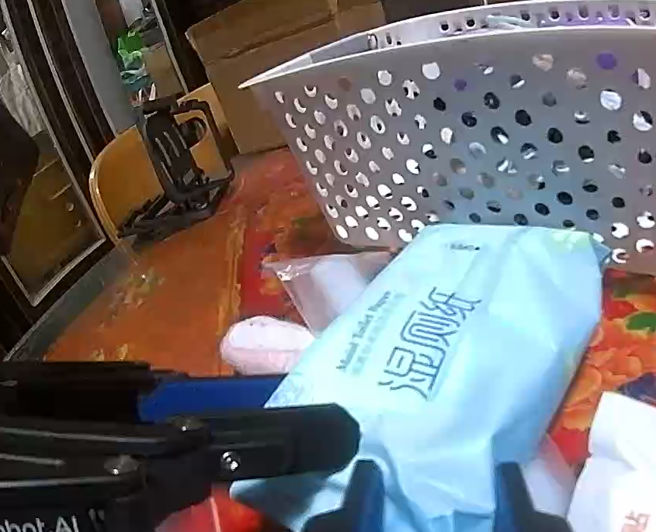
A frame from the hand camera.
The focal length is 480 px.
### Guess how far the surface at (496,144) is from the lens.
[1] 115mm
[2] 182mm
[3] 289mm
2

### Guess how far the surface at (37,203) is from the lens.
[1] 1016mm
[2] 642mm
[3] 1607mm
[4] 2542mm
1

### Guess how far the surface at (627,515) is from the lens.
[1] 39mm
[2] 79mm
2

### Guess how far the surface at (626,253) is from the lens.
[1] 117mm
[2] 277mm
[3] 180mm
3

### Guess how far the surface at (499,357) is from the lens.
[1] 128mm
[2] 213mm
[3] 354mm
1

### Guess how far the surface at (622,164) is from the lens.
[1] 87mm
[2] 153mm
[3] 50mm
2

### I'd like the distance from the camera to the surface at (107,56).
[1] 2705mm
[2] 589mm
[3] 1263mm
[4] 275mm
3

